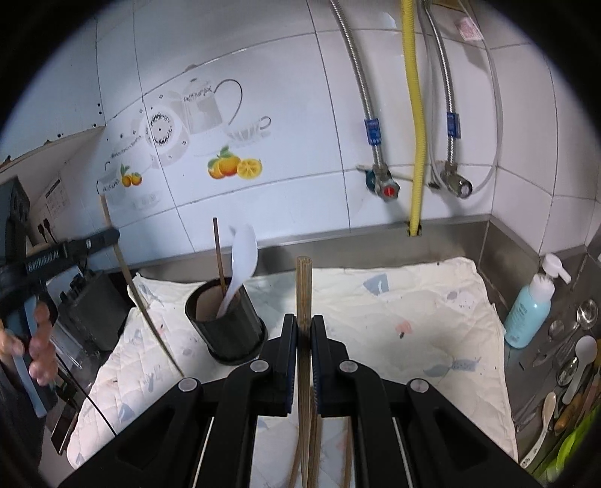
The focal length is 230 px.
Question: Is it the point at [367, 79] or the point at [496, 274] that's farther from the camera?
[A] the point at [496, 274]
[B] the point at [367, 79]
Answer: A

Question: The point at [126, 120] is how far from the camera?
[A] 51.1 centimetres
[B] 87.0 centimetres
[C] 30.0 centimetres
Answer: C

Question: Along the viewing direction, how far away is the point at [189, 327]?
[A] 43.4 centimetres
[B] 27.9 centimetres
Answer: A

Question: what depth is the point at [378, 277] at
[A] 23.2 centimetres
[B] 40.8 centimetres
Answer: B

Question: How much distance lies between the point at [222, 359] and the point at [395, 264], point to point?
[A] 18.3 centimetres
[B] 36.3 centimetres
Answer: B

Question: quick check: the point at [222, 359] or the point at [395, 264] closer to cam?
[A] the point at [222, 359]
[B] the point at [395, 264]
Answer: A

